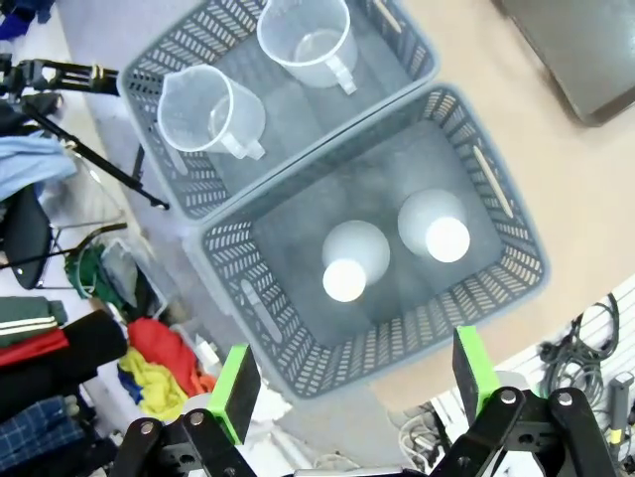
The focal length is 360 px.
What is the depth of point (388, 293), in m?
0.457
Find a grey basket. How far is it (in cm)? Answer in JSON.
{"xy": [256, 253], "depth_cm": 46.9}
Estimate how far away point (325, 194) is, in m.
0.453
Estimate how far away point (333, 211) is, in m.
0.455
